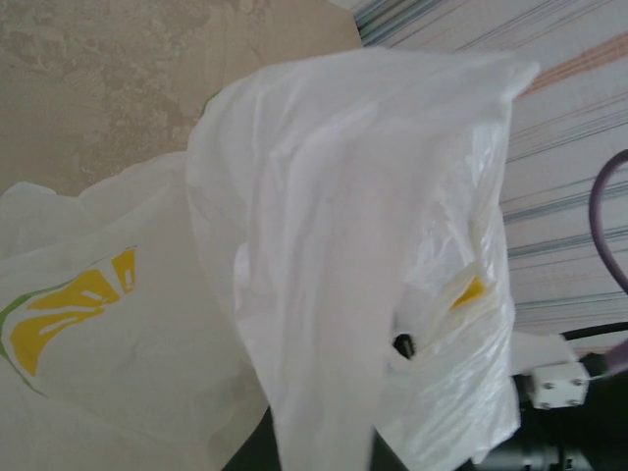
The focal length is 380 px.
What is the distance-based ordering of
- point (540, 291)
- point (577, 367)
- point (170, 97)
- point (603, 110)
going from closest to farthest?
point (577, 367)
point (170, 97)
point (603, 110)
point (540, 291)

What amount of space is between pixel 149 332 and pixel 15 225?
0.115 metres

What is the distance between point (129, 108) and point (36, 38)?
80 mm

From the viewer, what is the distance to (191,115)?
1.310 ft

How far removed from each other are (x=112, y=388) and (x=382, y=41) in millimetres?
793

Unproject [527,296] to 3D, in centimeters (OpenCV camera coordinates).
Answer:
(43.9, 12.9, 76.7)

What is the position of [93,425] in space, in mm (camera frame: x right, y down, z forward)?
(-146, 129, 255)

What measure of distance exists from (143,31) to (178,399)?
345 millimetres

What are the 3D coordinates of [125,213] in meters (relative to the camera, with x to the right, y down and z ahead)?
(-0.144, -0.015, 0.296)

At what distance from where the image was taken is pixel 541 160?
696 mm

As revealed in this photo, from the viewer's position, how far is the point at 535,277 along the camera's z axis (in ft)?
2.458

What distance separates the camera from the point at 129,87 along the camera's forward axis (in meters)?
0.351

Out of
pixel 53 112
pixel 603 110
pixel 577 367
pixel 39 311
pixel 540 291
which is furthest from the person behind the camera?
pixel 540 291

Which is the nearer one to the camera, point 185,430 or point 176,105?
point 185,430

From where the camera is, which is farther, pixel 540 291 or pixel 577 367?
pixel 540 291

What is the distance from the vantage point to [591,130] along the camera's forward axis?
0.645m

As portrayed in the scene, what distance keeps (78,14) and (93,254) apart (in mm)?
220

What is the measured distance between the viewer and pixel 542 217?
71.7 centimetres

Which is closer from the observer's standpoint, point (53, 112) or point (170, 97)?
point (53, 112)

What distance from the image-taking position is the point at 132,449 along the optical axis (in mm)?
264

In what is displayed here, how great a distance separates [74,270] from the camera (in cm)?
26.1

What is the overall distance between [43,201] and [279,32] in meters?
0.420

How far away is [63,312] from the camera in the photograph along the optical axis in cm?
25.3
